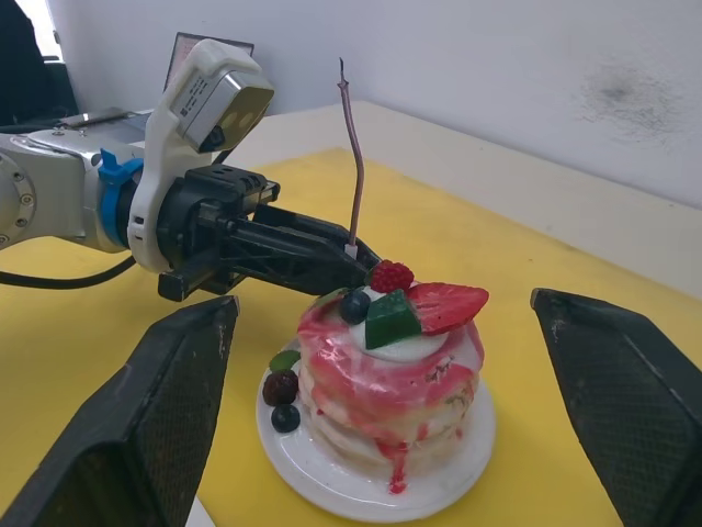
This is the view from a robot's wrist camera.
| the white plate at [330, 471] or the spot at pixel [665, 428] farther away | the white plate at [330, 471] |
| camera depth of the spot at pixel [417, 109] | 81.2 centimetres |
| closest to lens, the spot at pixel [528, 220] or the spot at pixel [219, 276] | the spot at pixel [219, 276] |
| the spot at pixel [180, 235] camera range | 20.9 centimetres |
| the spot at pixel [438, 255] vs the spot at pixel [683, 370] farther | the spot at pixel [438, 255] |
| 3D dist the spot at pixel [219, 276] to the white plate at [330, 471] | 11.0 centimetres |
